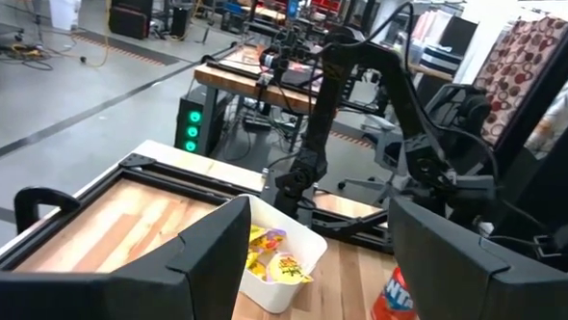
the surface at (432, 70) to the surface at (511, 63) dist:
0.74m
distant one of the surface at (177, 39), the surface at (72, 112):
the surface at (177, 39)
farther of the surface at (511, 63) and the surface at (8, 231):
the surface at (511, 63)
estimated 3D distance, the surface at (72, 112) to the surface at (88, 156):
0.73m
